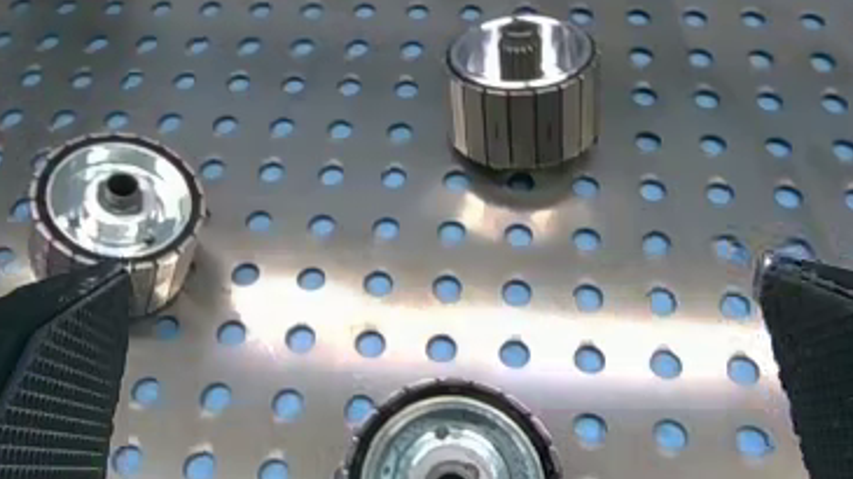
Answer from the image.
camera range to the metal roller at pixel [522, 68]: 230 millimeters.
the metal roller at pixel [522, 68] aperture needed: 36 millimeters.
